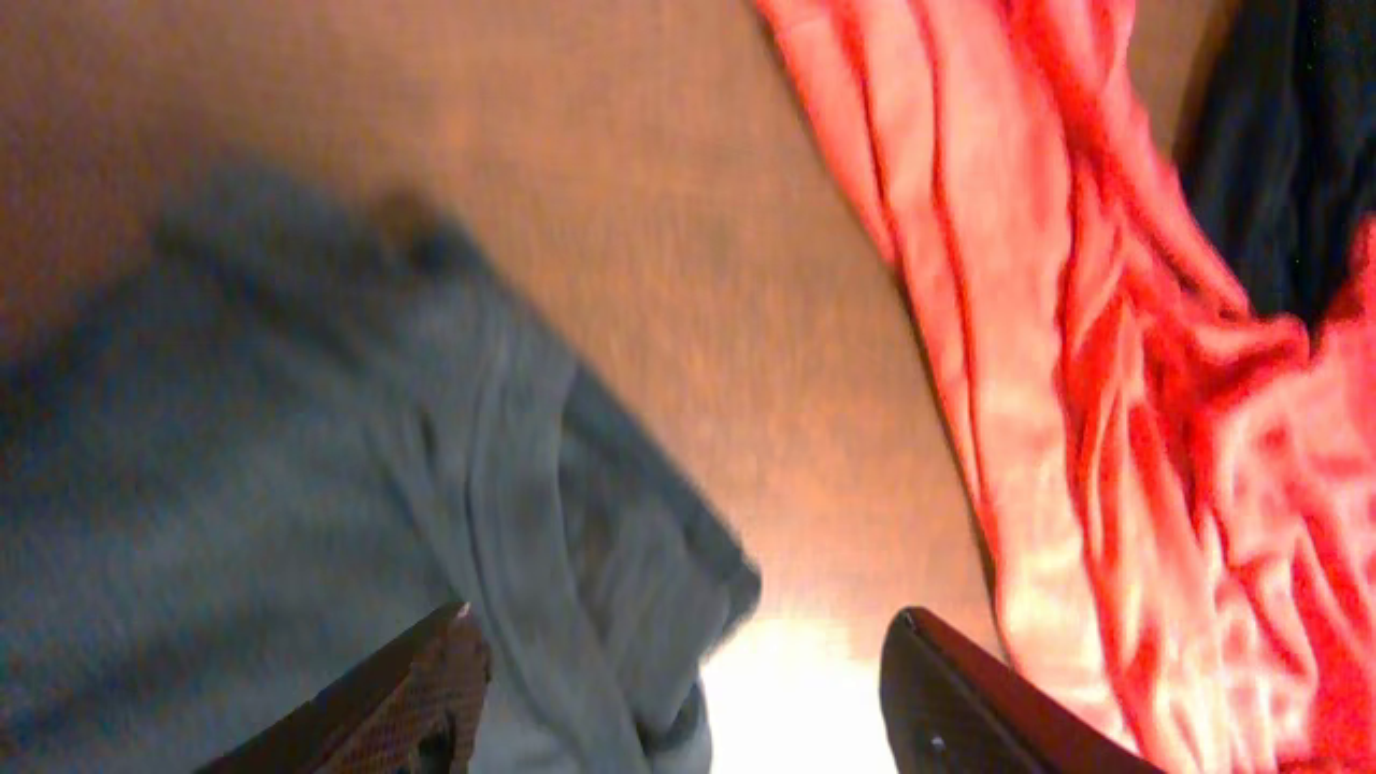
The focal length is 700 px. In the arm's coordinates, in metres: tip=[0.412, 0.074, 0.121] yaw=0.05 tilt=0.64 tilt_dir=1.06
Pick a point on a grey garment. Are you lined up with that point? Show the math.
Grey garment: pixel (317, 448)
Spot straight below the gripper: (527, 538)
Offset right in the picture ≈ -0.060 m
Offset up in the picture ≈ 0.027 m
Picture right, in the arm's axes = (cos(yaw), sin(yaw)) = (cos(0.05), sin(0.05)) = (0.999, 0.050)
Picture up, in the arm's axes = (-sin(yaw), cos(yaw)) = (-0.050, 0.999)
Move = offset right · picture right + offset up · picture up = -0.060 · (0.999, 0.050) + 0.027 · (-0.050, 0.999) = (-0.061, 0.024) m
Goal = tip + move = (0.412, 0.074) + (-0.061, 0.024) = (0.351, 0.098) m
Distance to move = √((-0.061)² + 0.024²) = 0.066 m
Lined up (within 0.02 m)? 0.066 ≥ 0.02, so no
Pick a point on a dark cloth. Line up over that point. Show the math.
Dark cloth: pixel (1278, 179)
Spot straight below the gripper: (527, 538)
Offset right in the picture ≈ 0.346 m
Offset up in the picture ≈ 0.160 m
Picture right, in the arm's axes = (cos(yaw), sin(yaw)) = (cos(0.05), sin(0.05)) = (0.999, 0.050)
Picture up, in the arm's axes = (-sin(yaw), cos(yaw)) = (-0.050, 0.999)
Move = offset right · picture right + offset up · picture up = 0.346 · (0.999, 0.050) + 0.160 · (-0.050, 0.999) = (0.338, 0.177) m
Goal = tip + move = (0.412, 0.074) + (0.338, 0.177) = (0.750, 0.251) m
Distance to move = √(0.338² + 0.177²) = 0.382 m
Lined up to begin with (within 0.02 m)? 0.382 ≥ 0.02, so no
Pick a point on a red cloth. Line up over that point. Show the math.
Red cloth: pixel (1164, 433)
Spot straight below the gripper: (527, 538)
Offset right in the picture ≈ 0.265 m
Offset up in the picture ≈ 0.037 m
Picture right, in the arm's axes = (cos(yaw), sin(yaw)) = (cos(0.05), sin(0.05)) = (0.999, 0.050)
Picture up, in the arm's axes = (-sin(yaw), cos(yaw)) = (-0.050, 0.999)
Move = offset right · picture right + offset up · picture up = 0.265 · (0.999, 0.050) + 0.037 · (-0.050, 0.999) = (0.263, 0.050) m
Goal = tip + move = (0.412, 0.074) + (0.263, 0.050) = (0.675, 0.124) m
Distance to move = √(0.263² + 0.050²) = 0.268 m
Lined up to begin with (within 0.02 m)? 0.268 ≥ 0.02, so no
